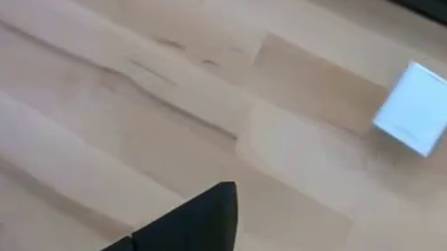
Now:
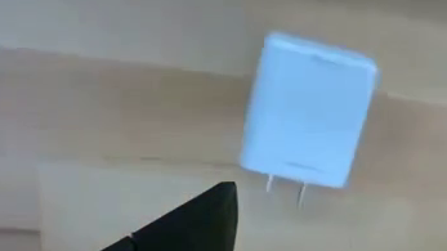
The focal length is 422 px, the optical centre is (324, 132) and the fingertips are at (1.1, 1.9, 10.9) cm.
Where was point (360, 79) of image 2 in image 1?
out of view
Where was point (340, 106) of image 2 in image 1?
[439, 106]
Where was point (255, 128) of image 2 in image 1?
[389, 105]
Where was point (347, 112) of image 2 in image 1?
[441, 111]
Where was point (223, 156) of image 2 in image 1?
[357, 127]
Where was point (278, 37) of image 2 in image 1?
[415, 66]
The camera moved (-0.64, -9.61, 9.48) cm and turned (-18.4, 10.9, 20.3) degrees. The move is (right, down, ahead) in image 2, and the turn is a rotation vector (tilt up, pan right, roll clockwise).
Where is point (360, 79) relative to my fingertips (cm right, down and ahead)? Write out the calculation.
Same point in image 1: out of view, so can't triangulate
Depth ≈ 13.5 cm
Right of the camera = (x - centre x) · depth / focal length = (360 - 324) · 13.5 / 422 = 1.2 cm
Down from the camera = (y - centre y) · depth / focal length = (79 - 132) · 13.5 / 422 = -1.7 cm
From the fingertips = (right, down, depth) - fingertips = (1.2, -1.7, 13.5) - (1.1, 1.9, 10.9) = (0.1, -3.6, 2.6) cm
If I closed now, would that point be between the fingertips? no
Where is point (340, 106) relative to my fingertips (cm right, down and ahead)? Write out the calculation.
Same point in image 1: (439, 106)
Lens distortion: small
Corrected for the turn = (439, 106) rotated by (18.4, -10.9, -20.3) degrees = (321, -60)
Disparity in y = -60 - 106 = -166 px
Pixels from centre = -60 - 132 = -192 px
Depth = (focal length · move down - pixels from centre · move ahead) / disparity = (422 · (-9.61) - (-192) · 9.48) / (-166) = (-4055.42 - (-1820.16)) / (-166) = -2235.26 / (-166) = 13.5 cm
Right of the camera = (x - centre x) · depth / focal length = (340 - 324) · 13.5 / 422 = 0.5 cm
Down from the camera = (y - centre y) · depth / focal length = (106 - 132) · 13.5 / 422 = -0.8 cm
From the fingertips = (right, down, depth) - fingertips = (0.5, -0.8, 13.5) - (1.1, 1.9, 10.9) = (-0.6, -2.7, 2.6) cm
If I closed now, would that point be between the fingertips? no
